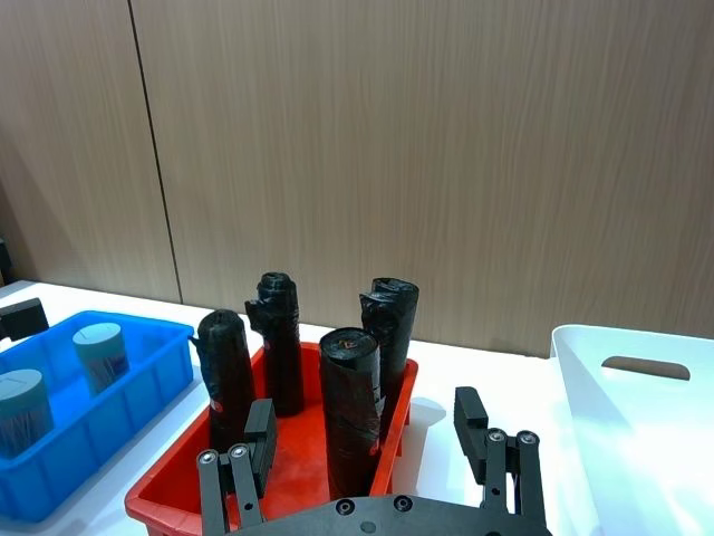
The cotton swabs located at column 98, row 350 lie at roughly 48.8 cm from the camera.
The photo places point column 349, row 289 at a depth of 65.5 cm.
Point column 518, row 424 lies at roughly 48.3 cm from the camera.
